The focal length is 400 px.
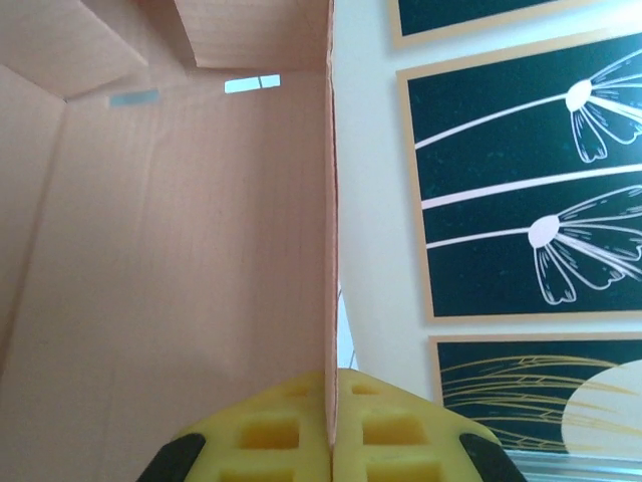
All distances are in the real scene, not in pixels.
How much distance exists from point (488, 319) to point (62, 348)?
50.6 centimetres

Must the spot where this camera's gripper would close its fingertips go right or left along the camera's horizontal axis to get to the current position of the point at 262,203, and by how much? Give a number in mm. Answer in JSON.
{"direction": "left", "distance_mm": 22}

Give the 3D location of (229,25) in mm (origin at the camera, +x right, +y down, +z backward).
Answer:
(-31, -75, -135)

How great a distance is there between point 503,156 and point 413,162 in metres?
0.10

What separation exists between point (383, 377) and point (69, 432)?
0.53m

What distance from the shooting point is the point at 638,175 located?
412 mm

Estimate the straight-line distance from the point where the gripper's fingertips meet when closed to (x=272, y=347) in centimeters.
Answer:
3.5

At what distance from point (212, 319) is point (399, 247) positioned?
1.329 feet

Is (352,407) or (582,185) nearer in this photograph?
(352,407)

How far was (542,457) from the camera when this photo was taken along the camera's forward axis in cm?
60.0

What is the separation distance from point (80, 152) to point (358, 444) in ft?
0.47

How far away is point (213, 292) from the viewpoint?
0.13 m

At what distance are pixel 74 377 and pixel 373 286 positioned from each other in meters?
0.44

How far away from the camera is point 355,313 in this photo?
565 mm

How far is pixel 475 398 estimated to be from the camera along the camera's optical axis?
0.58 m

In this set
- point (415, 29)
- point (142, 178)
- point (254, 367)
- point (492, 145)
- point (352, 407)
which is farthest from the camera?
point (492, 145)

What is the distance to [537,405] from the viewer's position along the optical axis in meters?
0.56

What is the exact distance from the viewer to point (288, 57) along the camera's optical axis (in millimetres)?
144

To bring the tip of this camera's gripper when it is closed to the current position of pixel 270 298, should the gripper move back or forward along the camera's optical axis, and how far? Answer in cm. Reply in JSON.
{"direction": "forward", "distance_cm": 3.6}

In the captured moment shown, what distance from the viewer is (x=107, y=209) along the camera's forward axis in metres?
0.14

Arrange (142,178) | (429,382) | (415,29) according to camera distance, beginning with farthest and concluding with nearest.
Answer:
(429,382), (415,29), (142,178)

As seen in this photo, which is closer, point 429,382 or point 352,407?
point 352,407

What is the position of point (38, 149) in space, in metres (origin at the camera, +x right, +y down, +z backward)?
(-0.100, -0.034, -0.138)

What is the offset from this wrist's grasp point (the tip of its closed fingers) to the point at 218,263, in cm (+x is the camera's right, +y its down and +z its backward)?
(-3.7, -2.8, -4.2)

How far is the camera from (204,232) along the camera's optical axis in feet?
0.45

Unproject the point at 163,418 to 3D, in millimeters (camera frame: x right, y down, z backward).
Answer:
(-50, 54, -124)

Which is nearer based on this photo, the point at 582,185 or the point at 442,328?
the point at 582,185
